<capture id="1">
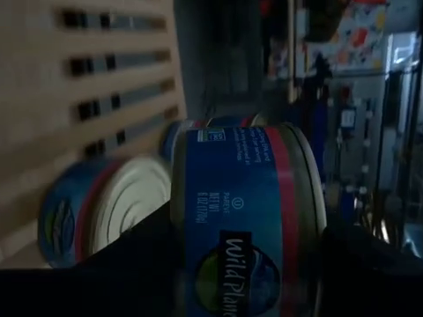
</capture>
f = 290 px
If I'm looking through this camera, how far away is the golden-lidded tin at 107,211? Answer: roughly 0.22 m
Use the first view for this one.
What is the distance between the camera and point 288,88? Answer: roughly 2.47 m
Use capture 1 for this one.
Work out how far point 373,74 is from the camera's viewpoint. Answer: roughly 4.03 m
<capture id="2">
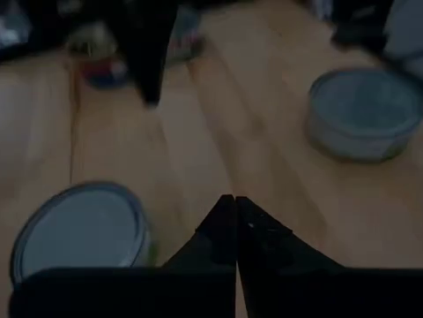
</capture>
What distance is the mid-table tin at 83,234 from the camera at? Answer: roughly 0.18 m
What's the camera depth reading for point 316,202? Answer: roughly 0.21 m
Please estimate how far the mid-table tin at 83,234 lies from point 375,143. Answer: roughly 0.21 m
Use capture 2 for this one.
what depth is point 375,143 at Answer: roughly 0.21 m
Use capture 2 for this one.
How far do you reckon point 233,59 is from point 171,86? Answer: roughly 0.08 m
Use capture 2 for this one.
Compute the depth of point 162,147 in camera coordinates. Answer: roughly 0.27 m
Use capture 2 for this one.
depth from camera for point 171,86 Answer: roughly 0.33 m
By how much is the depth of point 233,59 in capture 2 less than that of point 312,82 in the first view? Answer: 2.60 m
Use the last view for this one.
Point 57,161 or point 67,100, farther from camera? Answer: point 67,100
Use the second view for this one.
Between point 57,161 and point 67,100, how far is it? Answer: roughly 0.10 m
